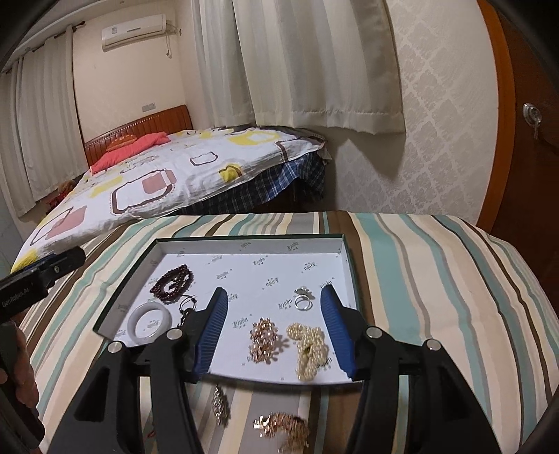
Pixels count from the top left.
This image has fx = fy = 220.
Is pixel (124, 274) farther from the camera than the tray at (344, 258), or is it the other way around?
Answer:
pixel (124, 274)
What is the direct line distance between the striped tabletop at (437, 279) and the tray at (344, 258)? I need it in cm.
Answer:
15.1 centimeters
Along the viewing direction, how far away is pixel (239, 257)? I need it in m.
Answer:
0.340 meters
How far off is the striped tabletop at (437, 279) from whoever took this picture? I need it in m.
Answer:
0.241 meters
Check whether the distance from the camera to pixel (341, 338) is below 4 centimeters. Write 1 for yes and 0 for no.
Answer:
0
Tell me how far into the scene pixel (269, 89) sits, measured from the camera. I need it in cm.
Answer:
88.0 centimeters
